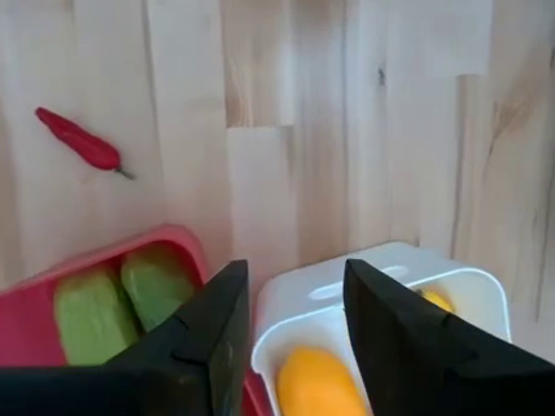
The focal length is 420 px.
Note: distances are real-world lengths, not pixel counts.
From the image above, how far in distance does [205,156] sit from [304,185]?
0.069 metres

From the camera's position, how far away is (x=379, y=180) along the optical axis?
0.954ft

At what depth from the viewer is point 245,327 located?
9.4 centimetres

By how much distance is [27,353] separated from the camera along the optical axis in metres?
0.239

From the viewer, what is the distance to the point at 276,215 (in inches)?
11.30

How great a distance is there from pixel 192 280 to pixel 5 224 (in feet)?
0.430

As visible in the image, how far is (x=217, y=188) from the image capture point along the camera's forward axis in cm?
27.9

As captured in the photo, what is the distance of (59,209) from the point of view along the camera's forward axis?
26.9 centimetres

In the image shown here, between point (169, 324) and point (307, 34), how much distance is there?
0.783ft

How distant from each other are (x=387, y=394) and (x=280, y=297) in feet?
0.573

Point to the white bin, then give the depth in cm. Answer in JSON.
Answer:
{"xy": [480, 288], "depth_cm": 23.9}

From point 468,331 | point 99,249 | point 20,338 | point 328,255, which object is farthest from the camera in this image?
point 328,255

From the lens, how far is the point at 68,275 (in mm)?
241

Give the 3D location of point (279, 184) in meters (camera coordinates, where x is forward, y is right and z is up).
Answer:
(0.283, 0.001, 0.016)

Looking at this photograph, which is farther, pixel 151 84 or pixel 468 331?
pixel 151 84

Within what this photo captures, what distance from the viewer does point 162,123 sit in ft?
0.874

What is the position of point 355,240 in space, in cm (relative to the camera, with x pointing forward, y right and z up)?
(29.7, 5.4, -2.3)
